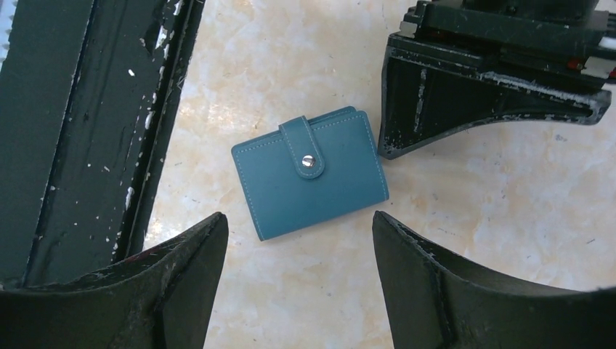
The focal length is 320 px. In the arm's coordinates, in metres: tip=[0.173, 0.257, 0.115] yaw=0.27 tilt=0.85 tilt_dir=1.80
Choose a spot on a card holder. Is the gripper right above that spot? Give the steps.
Card holder: pixel (309, 167)
Spot straight below the gripper: (295, 202)
Gap right in the image: about 0.010 m
Gap up in the image: about 0.025 m
Image right, in the arm's axes = (cos(yaw), sin(yaw)) = (cos(0.27), sin(0.27)) = (0.964, 0.267)
Image up, in the arm's axes = (-sin(yaw), cos(yaw)) = (-0.267, 0.964)
Move = gap right * image right + gap up * image up = 0.010 * (0.964, 0.267) + 0.025 * (-0.267, 0.964) = (0.003, 0.027) m
Goal = tip + move = (0.173, 0.257) + (0.003, 0.027) = (0.176, 0.284) m
Length of the move = sqrt(0.003^2 + 0.027^2) = 0.027 m
Lined up (within 0.02 m)? 0.027 >= 0.02, so no
